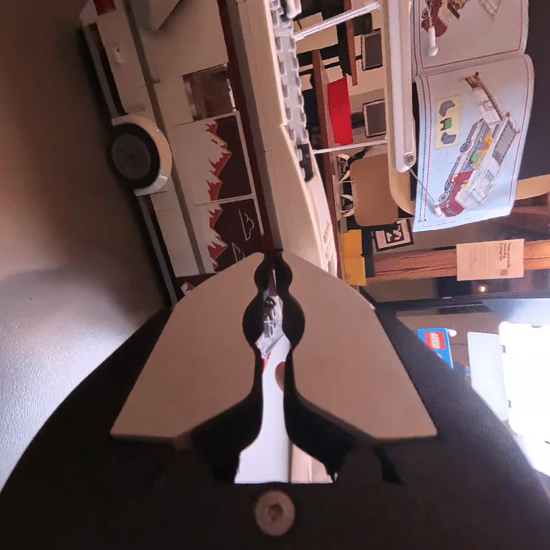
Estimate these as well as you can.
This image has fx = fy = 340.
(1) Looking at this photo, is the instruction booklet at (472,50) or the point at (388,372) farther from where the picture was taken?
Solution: instruction booklet at (472,50)
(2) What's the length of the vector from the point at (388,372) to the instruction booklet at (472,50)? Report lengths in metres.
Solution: 0.428
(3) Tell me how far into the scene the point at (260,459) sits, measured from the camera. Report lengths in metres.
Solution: 0.286
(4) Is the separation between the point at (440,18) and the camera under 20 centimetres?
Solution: no
